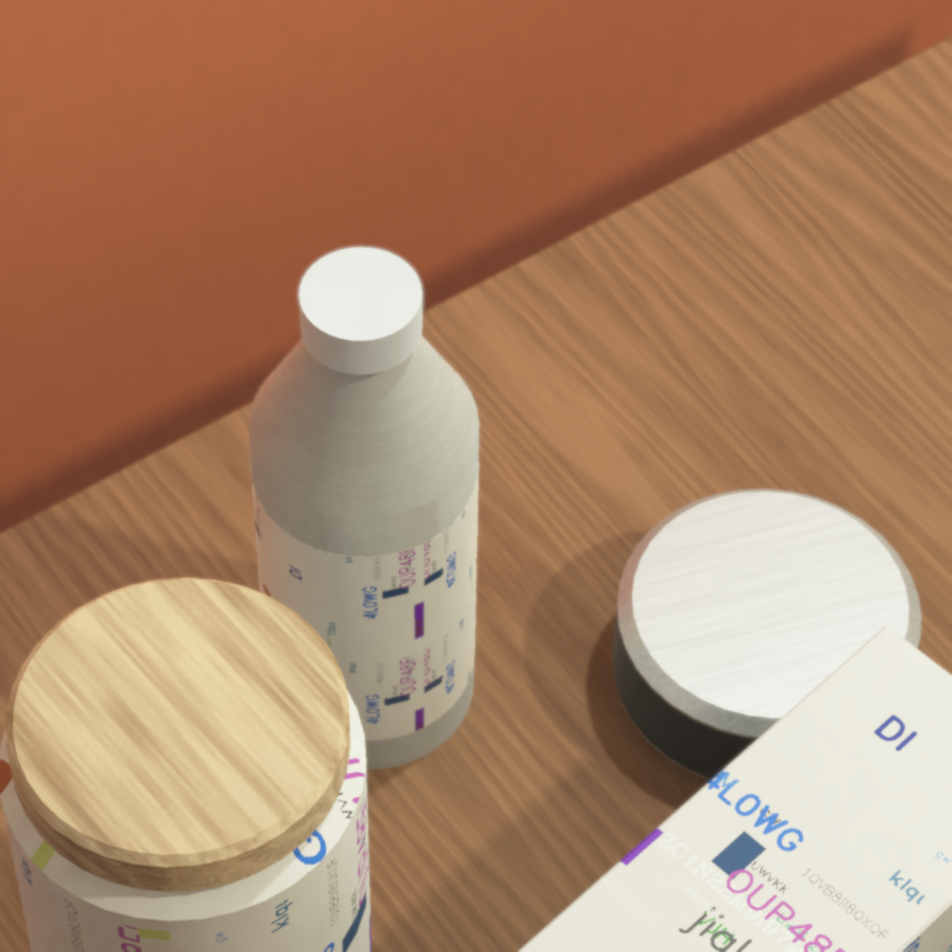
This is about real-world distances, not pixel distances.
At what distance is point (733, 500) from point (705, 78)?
43.8 cm

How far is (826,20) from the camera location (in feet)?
4.412

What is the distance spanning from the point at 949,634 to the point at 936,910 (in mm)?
171

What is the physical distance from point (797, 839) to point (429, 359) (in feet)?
0.491

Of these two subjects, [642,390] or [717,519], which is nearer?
[717,519]

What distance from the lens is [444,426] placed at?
0.810m

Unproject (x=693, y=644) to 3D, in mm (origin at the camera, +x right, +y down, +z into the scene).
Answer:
(60, 47, 887)

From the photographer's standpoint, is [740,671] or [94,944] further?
[740,671]

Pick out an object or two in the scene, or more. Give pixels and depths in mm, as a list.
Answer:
- jar (187, 779): 730 mm

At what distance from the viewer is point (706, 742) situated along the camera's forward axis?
0.883 metres

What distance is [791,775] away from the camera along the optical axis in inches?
31.37

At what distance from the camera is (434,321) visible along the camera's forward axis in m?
1.002

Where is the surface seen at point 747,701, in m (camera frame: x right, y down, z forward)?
(0.074, 0.061, 0.876)

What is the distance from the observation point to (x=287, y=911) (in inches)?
29.31

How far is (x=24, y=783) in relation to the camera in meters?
0.730

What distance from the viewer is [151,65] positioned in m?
1.109

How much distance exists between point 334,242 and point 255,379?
2.71 inches

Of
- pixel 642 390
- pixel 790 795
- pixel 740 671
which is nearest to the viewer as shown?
pixel 790 795
